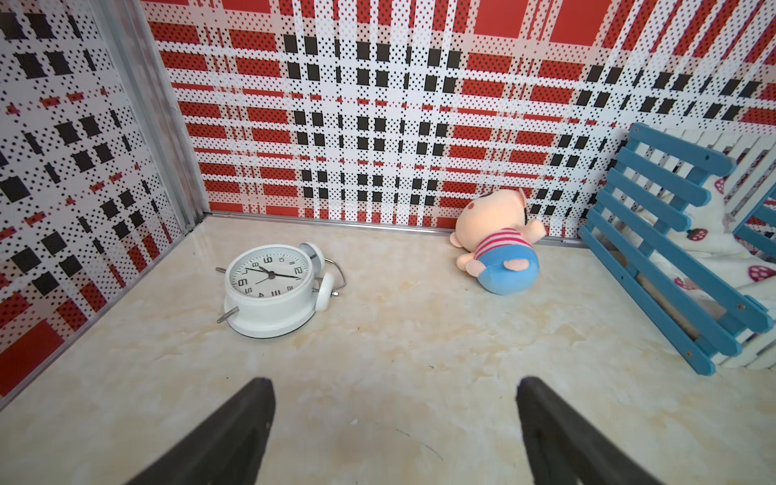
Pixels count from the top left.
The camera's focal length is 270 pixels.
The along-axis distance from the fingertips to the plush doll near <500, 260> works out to 257 mm.
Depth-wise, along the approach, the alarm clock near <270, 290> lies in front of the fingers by 201 mm.
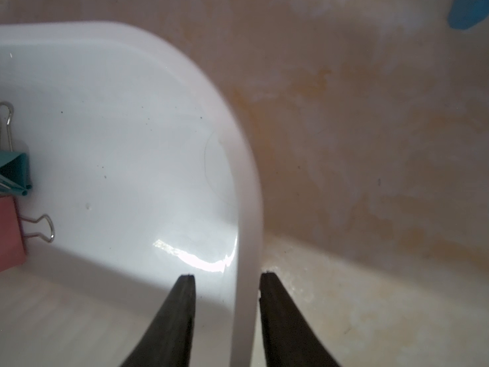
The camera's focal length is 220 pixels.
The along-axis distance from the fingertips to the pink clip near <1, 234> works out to 66 mm.
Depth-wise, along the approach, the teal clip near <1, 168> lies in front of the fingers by 78 mm.
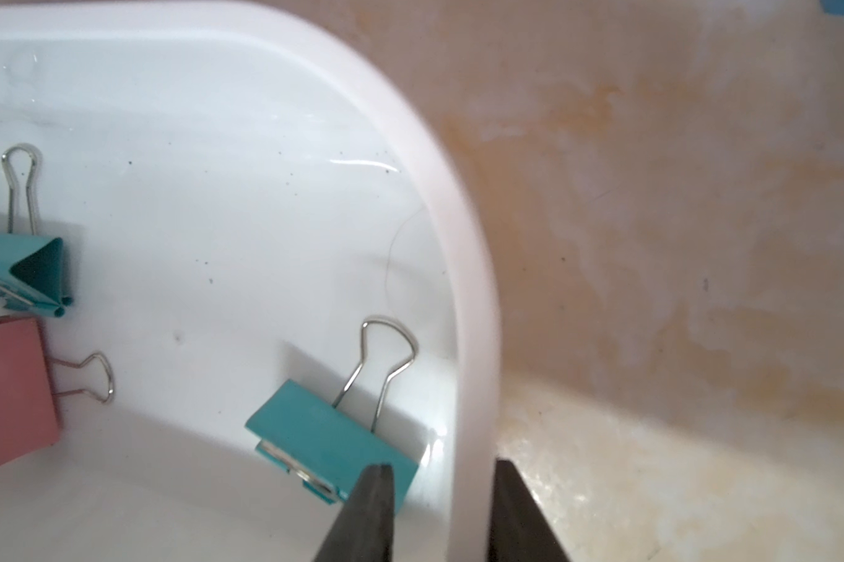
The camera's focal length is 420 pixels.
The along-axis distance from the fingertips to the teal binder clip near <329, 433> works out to 37 mm.
